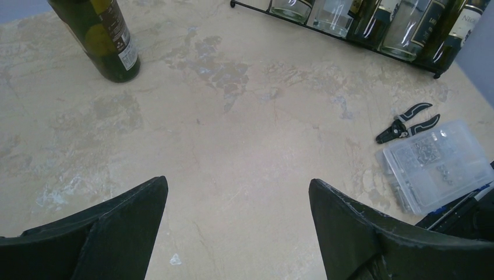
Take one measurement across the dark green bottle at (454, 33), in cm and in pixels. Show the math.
Actual size ≈ 6.6 cm
Edge pixels: (438, 23), (466, 40)
Apparent size = √((466 - 438)² + (40 - 23)²) = 33 px
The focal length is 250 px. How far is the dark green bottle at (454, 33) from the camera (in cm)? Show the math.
Depth = focal length × actual size / apparent size = 250 × 6.6 / 33 = 50.0 cm
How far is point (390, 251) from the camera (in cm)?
6.4
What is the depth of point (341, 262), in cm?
9.8
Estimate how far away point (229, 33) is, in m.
0.533
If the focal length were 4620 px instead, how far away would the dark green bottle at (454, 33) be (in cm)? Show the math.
Depth = focal length × actual size / apparent size = 4620 × 6.6 / 33 = 924.0 cm
